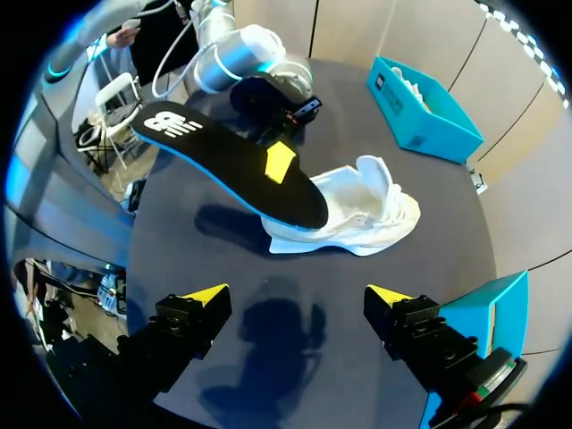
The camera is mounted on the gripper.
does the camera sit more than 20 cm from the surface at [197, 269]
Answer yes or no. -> Yes.
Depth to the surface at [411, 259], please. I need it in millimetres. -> 319 mm.
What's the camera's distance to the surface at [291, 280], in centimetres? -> 29.3 cm.
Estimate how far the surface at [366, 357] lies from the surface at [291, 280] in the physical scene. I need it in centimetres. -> 19.9 cm.
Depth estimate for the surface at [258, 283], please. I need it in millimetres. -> 286 mm.
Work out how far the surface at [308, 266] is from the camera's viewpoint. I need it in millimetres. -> 303 mm.
